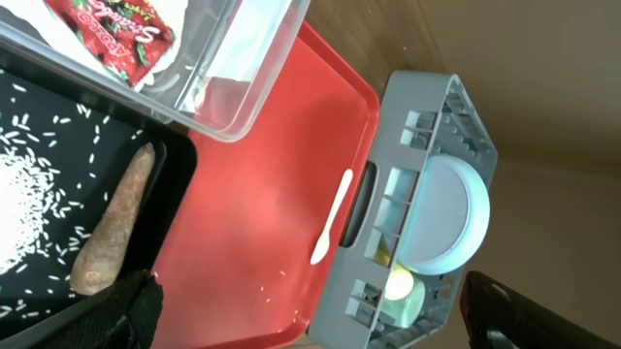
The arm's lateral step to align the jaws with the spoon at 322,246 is 1.8cm right.
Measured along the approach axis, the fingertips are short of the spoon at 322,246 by 31.8cm.
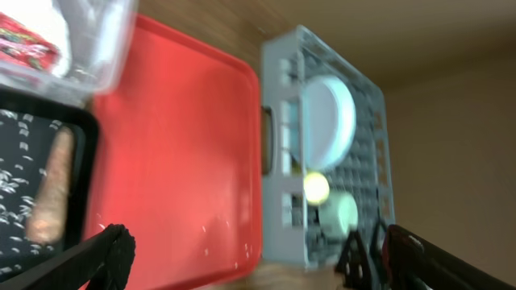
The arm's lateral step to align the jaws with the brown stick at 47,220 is 21.6cm left.
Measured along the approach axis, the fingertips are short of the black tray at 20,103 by 19.5cm.
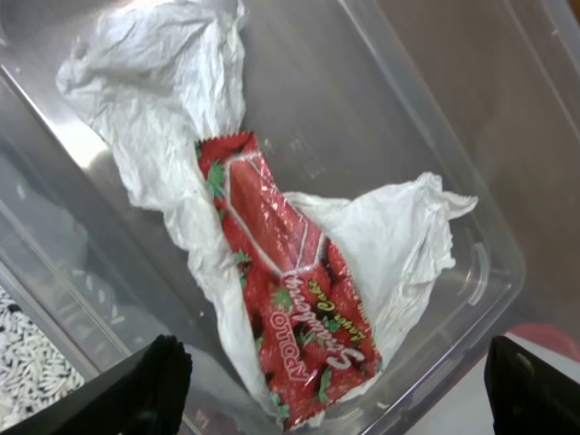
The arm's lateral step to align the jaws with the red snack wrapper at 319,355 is 0.7cm left.
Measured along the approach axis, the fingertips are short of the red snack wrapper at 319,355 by 6.3cm.
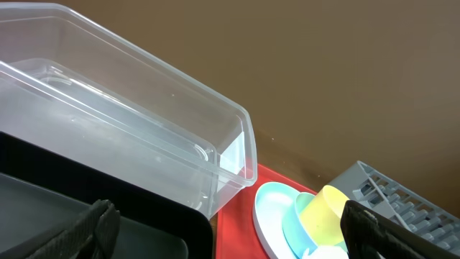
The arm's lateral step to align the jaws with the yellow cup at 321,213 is 12.6cm right.
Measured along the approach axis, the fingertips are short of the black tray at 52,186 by 10.6cm.
